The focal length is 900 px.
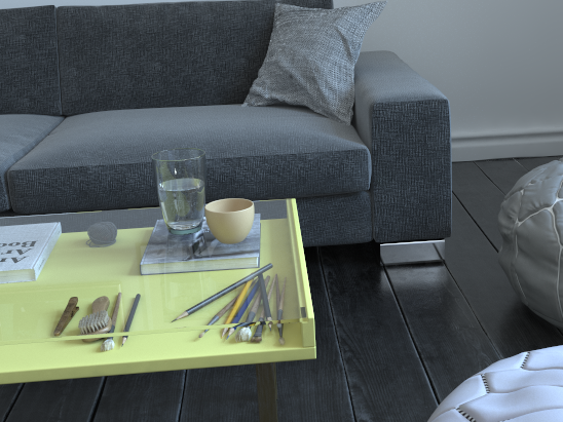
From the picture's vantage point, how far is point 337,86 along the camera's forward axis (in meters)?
2.78

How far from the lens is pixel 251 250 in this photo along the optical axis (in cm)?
1123

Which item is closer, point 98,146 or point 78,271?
point 98,146

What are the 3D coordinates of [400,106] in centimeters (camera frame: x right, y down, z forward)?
(32, -28, 241)

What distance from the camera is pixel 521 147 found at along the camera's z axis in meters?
3.63

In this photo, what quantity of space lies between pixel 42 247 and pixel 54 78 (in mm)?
7903

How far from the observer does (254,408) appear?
6.11 feet

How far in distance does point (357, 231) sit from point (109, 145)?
2.36ft

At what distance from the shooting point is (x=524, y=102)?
3.60 meters

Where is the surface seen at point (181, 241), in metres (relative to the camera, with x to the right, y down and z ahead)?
(-1.21, 0.37, 11.16)

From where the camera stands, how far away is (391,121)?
7.96 feet

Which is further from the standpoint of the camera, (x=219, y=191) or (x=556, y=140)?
(x=556, y=140)

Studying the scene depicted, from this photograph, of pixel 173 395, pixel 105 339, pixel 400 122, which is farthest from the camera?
pixel 400 122

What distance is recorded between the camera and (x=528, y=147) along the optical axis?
11.9ft

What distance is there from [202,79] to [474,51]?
3.74ft

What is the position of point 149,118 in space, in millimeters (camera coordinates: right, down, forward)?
(-406, -287, 2826)

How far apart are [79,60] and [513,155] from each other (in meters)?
1.74

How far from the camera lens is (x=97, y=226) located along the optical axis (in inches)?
431

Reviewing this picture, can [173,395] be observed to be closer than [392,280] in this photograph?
Yes

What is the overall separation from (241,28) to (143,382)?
1.47 metres

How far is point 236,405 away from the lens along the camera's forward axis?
6.16ft

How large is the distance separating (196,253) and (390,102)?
8862 mm

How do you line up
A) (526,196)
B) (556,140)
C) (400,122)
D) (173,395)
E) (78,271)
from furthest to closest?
(78,271) > (556,140) > (400,122) > (526,196) > (173,395)
